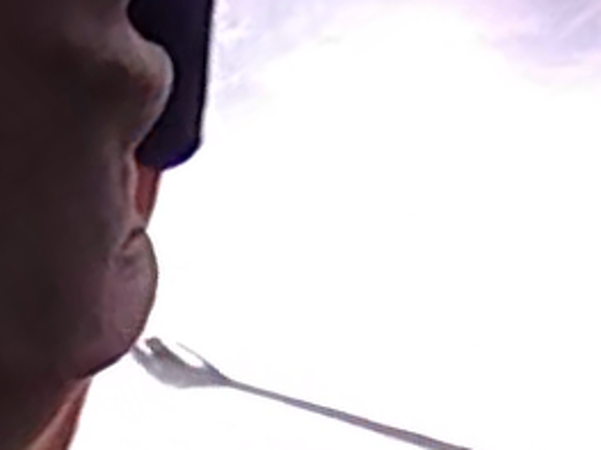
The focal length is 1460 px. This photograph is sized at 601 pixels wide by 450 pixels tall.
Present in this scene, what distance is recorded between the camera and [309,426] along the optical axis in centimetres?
69.0

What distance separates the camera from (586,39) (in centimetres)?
102.5

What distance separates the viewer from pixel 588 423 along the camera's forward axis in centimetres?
69.0

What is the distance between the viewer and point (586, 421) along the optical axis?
2.272 ft

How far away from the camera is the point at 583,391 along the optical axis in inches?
28.20

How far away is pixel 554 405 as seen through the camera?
710 millimetres
